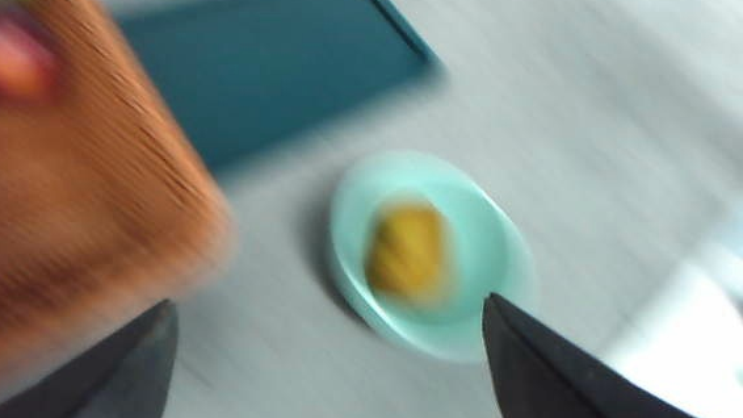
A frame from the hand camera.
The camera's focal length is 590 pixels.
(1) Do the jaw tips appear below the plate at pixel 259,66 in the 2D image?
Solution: Yes.
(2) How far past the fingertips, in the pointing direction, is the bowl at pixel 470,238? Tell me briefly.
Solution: 25.8 cm more.
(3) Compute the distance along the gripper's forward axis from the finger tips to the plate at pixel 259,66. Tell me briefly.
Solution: Still 34.8 cm.
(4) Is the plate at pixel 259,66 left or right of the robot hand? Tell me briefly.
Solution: Looks like left.
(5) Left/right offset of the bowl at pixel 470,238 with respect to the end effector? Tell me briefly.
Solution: That's 9.2 cm to the right.
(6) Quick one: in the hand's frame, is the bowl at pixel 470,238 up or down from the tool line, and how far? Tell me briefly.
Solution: The gripper should go 11.4 cm down.
